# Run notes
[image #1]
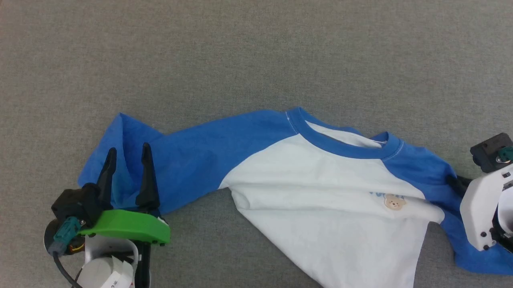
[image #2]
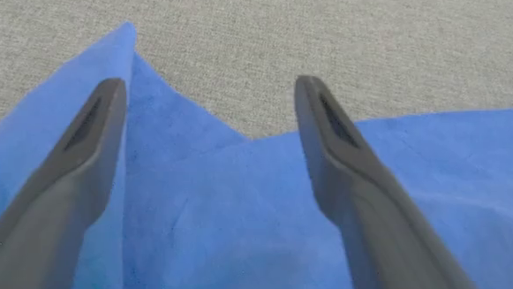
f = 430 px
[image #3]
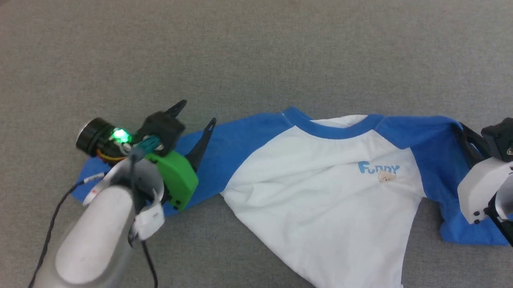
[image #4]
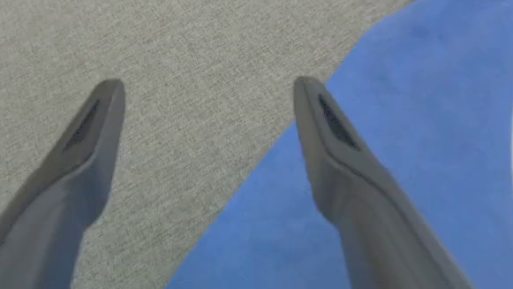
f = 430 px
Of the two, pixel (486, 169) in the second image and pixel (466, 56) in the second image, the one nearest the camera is pixel (486, 169) in the second image.
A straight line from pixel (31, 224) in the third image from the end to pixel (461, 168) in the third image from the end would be 0.163 m long.
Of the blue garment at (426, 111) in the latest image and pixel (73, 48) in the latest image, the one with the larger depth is pixel (73, 48) in the latest image.
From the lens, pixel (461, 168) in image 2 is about 0.184 m away.
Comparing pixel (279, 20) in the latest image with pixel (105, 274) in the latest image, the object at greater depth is pixel (279, 20) in the latest image.
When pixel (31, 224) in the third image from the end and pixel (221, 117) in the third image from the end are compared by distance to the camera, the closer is pixel (31, 224) in the third image from the end.
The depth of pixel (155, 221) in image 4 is 0.170 m.
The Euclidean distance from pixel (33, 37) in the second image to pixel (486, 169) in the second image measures 0.206 m.
